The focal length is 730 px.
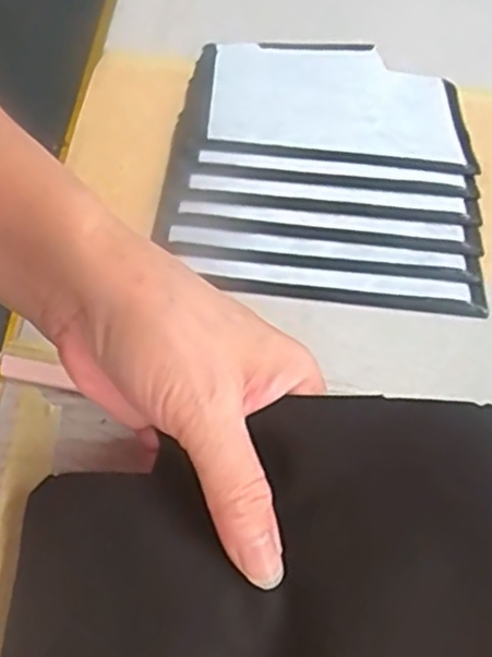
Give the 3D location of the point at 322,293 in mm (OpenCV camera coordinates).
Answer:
(38, -18, 368)

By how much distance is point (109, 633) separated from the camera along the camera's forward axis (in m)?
0.242

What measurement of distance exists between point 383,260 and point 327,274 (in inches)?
1.27

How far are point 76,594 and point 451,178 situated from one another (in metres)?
0.306

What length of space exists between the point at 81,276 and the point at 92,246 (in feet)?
0.036

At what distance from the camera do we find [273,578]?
246 mm

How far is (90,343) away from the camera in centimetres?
25.3

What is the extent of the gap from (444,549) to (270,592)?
2.31 inches

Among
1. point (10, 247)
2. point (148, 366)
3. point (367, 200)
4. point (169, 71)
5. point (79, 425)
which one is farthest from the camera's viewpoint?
point (169, 71)

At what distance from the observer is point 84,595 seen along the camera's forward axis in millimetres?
249

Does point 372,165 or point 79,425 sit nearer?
point 79,425

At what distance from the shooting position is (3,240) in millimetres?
263

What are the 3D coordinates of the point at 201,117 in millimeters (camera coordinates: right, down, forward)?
(-27, -129, 444)

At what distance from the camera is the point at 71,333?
25.9 centimetres

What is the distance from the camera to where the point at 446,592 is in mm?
232

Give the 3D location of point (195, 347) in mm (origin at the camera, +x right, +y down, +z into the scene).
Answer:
(-16, 6, 239)

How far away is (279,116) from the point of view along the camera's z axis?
446 millimetres

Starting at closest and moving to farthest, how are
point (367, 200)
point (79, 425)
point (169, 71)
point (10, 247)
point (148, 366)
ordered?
1. point (148, 366)
2. point (10, 247)
3. point (79, 425)
4. point (367, 200)
5. point (169, 71)

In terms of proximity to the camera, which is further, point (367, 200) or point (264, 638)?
point (367, 200)

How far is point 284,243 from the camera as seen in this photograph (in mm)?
384

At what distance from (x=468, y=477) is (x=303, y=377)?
0.208 ft

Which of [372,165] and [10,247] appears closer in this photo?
[10,247]
